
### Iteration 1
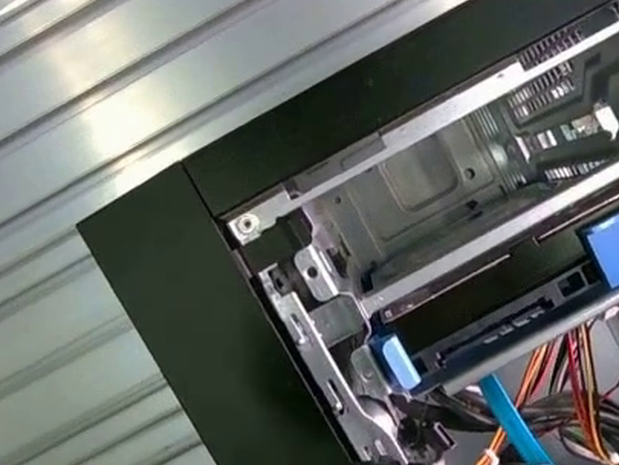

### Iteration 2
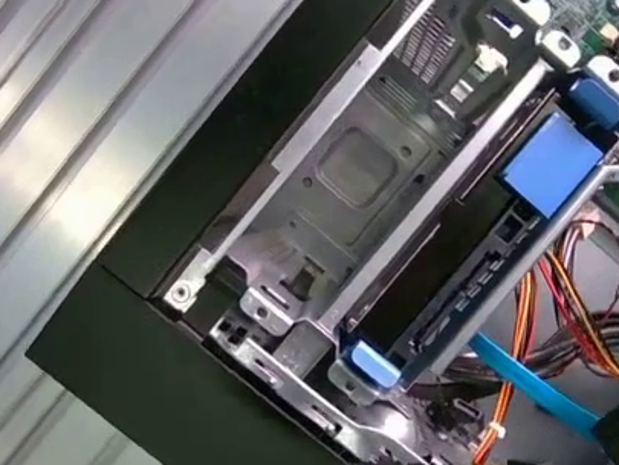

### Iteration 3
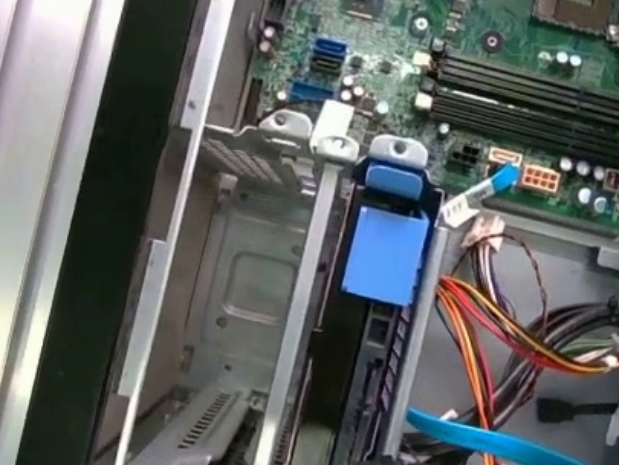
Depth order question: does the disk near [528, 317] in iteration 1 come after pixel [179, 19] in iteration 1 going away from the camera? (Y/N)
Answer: N.
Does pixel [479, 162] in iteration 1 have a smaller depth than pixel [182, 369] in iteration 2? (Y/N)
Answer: N.
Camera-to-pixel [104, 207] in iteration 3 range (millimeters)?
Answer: Roughly 167 mm.
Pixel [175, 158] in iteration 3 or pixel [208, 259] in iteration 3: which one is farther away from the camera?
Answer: Pixel [208, 259] in iteration 3.
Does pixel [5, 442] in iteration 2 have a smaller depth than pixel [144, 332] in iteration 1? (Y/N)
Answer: N.
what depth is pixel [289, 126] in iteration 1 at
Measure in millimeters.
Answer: Roughly 168 mm.
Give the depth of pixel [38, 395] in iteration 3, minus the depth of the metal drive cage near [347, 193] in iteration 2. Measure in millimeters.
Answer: -174 mm.
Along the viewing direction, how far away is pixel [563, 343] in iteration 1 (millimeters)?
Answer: Roughly 273 mm.
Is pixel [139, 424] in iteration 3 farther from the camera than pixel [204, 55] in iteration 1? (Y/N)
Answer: N.
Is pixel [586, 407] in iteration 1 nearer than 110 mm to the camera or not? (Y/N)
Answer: N.
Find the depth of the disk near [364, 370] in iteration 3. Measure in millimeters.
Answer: Roughly 182 mm.
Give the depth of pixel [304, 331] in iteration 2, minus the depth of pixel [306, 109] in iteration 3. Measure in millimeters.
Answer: -125 mm.
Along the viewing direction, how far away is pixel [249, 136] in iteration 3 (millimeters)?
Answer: Roughly 192 mm.
